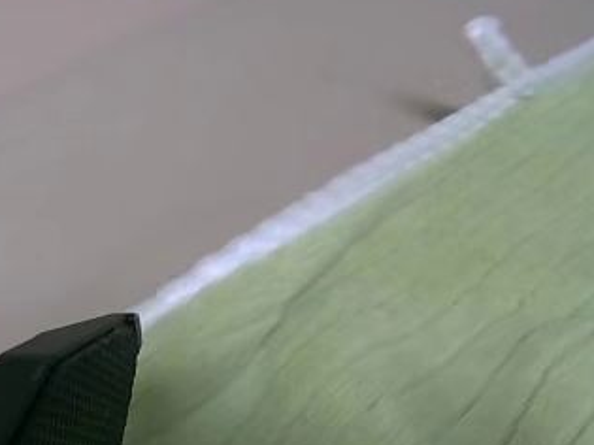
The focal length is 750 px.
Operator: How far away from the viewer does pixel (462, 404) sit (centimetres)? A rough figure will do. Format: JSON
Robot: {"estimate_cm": 15}
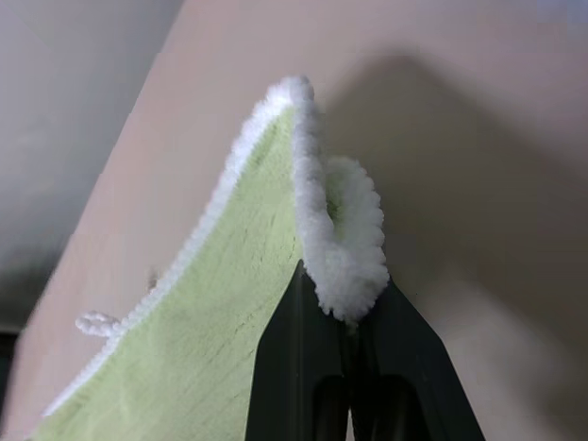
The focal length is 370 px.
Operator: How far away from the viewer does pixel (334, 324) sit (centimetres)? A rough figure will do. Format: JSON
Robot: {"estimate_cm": 6}
